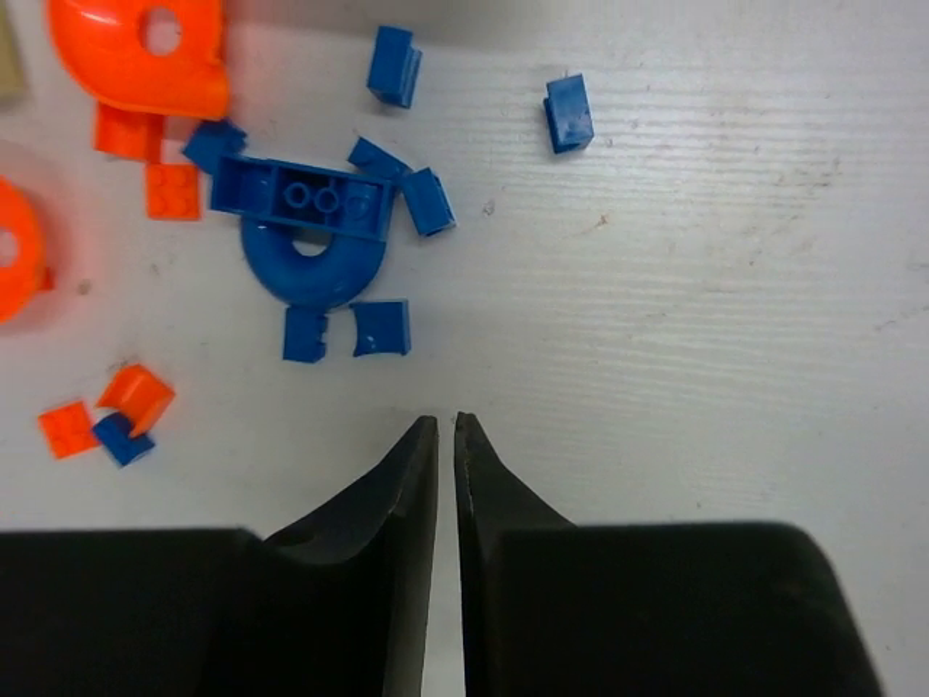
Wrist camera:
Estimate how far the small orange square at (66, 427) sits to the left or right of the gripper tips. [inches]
left: 5 in
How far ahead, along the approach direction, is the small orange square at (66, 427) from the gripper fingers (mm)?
22 mm
